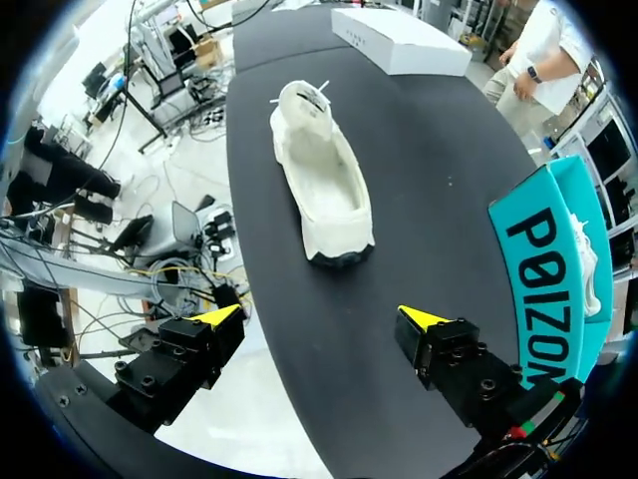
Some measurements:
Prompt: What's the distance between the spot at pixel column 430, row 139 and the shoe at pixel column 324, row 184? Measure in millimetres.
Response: Roughly 236 millimetres.

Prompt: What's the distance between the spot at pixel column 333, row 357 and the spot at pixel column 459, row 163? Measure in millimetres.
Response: Roughly 386 millimetres.

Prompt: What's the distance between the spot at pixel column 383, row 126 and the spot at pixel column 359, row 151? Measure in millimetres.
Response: Roughly 82 millimetres.

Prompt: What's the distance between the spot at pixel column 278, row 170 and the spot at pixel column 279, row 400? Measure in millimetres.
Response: Roughly 1118 millimetres.

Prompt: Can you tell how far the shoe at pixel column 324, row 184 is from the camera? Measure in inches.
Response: About 10.8 inches from the camera.

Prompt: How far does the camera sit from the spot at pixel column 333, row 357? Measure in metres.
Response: The camera is 0.250 metres from the spot at pixel column 333, row 357.

